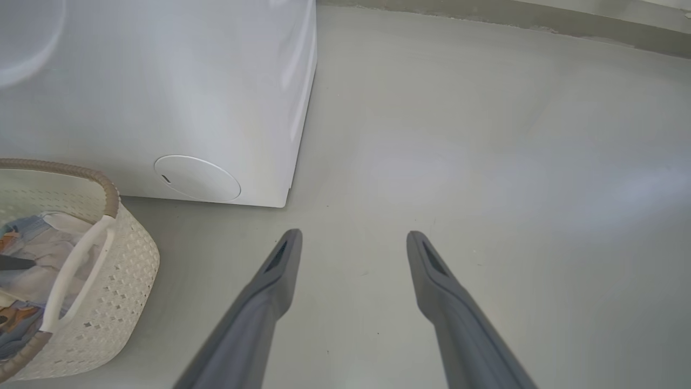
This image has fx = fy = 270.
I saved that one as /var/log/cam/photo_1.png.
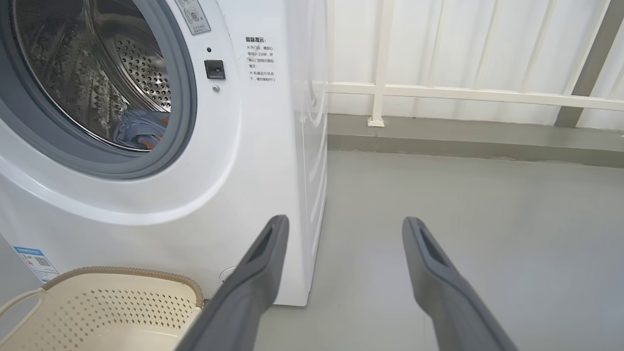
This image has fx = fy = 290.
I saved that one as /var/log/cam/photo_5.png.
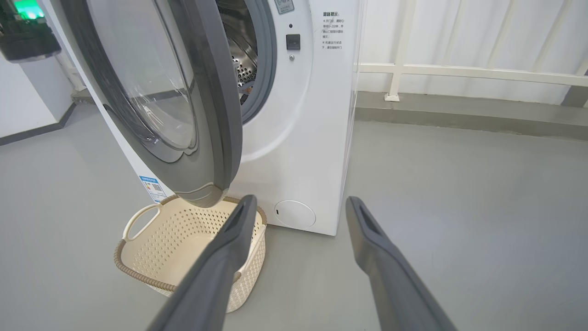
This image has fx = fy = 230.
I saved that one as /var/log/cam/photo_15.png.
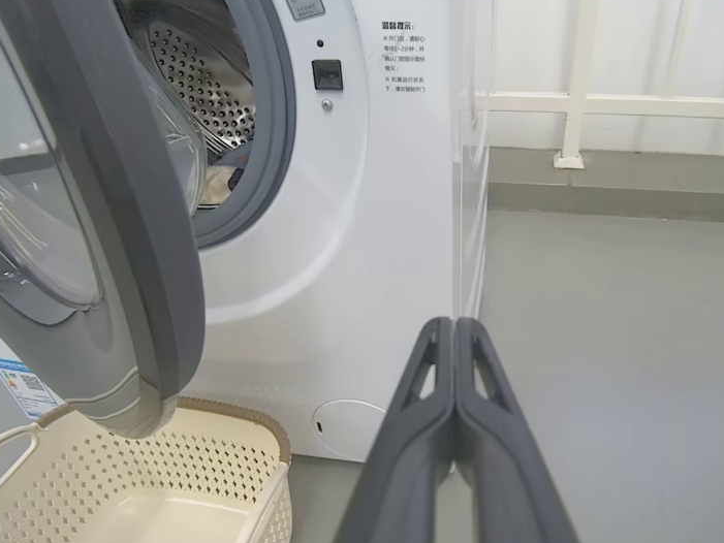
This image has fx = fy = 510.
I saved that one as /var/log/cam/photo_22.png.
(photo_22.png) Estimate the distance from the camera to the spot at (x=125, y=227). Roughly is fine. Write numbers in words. Twenty-two centimetres.
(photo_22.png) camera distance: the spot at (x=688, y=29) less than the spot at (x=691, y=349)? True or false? False.
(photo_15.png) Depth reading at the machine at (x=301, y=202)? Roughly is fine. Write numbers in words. Fifty-three centimetres.
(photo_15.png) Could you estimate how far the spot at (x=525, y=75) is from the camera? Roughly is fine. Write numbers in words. Ninety centimetres.
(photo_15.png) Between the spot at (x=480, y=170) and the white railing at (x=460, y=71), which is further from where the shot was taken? The white railing at (x=460, y=71).
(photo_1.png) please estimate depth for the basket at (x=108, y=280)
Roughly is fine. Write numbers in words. Twenty-six centimetres.
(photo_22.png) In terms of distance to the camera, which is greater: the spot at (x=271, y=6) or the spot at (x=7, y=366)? The spot at (x=7, y=366).
